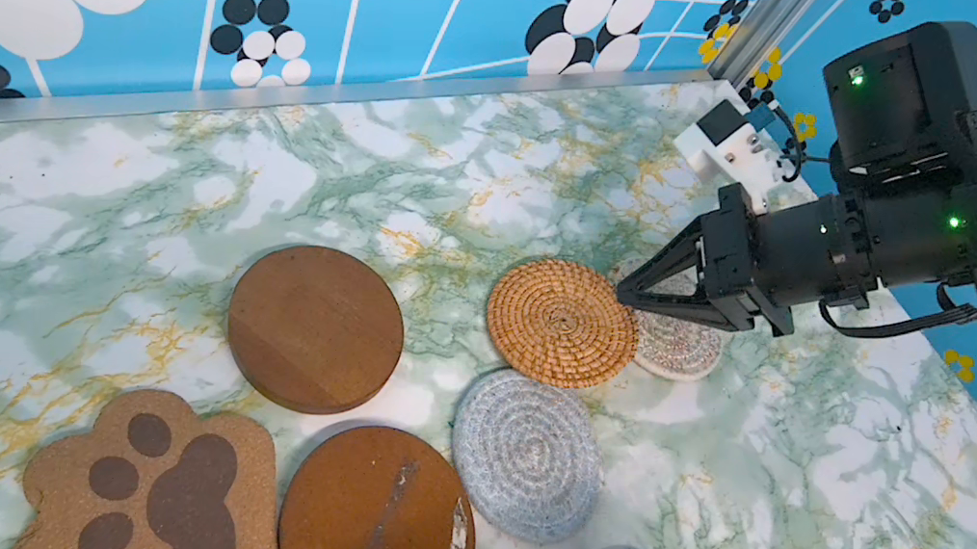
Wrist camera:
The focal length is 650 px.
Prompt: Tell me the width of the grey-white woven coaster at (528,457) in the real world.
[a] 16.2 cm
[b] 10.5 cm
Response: [b]

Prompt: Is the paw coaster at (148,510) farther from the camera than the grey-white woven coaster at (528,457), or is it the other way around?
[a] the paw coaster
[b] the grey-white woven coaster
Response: [b]

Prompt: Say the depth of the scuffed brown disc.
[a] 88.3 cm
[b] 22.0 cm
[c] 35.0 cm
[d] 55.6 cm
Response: [c]

